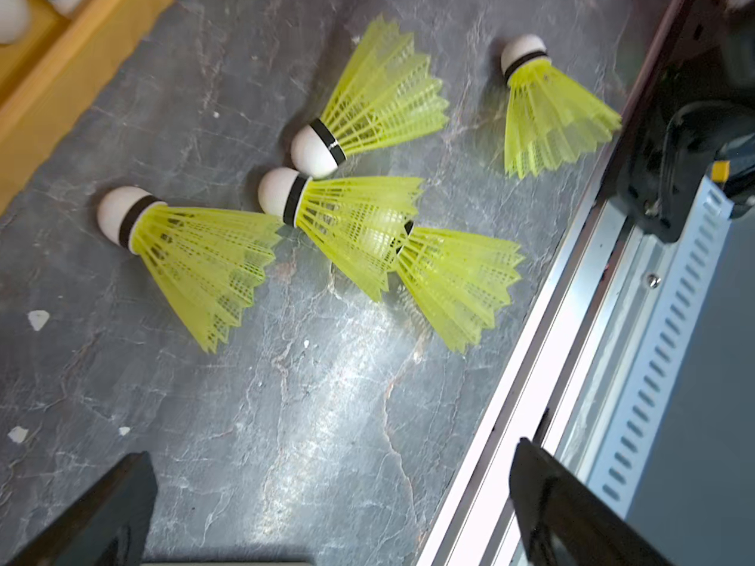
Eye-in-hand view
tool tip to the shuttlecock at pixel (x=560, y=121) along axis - 16.4 centimetres
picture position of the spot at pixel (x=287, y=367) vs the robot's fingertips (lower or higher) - higher
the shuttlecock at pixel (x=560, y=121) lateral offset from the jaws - right by 12.5 centimetres
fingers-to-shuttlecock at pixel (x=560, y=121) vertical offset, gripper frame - up by 4.4 centimetres
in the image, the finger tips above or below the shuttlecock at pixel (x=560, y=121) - below
